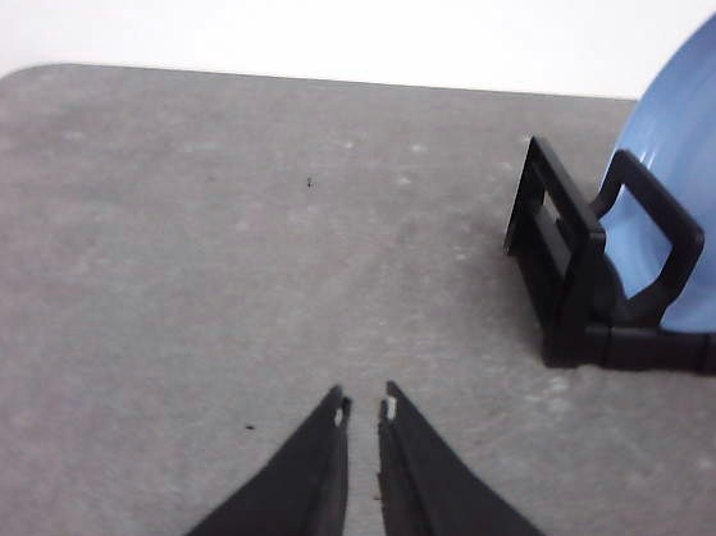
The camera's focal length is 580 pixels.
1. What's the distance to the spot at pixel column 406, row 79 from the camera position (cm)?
around 70.4 cm
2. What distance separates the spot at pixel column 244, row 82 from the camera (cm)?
around 67.9 cm
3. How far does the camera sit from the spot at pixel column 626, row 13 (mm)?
around 650 mm
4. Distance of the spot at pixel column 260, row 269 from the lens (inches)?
around 14.3 in
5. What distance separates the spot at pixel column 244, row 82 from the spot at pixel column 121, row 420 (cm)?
around 50.7 cm
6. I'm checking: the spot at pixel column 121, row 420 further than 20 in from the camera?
no
